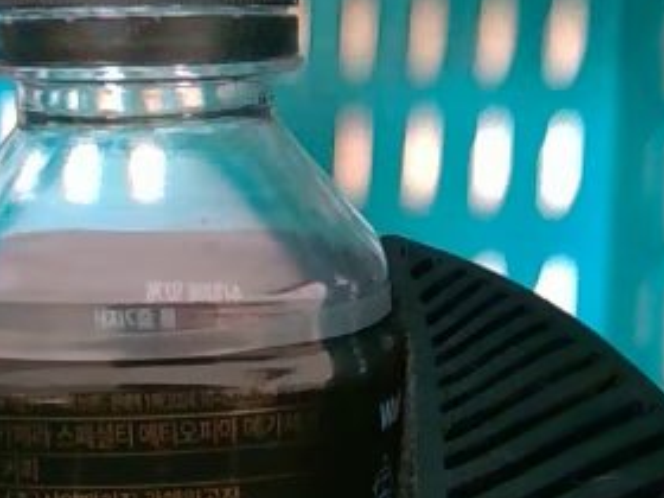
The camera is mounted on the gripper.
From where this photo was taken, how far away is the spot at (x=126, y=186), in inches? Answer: 3.8 in.
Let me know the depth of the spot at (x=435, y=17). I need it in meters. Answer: Estimated at 0.251 m.
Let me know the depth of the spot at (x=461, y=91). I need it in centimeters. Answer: That's 25.2 cm.
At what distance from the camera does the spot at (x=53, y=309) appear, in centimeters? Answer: Estimated at 9.1 cm.
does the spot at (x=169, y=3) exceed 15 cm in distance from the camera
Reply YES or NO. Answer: NO
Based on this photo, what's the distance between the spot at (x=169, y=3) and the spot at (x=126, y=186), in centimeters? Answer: Just about 1.9 cm.
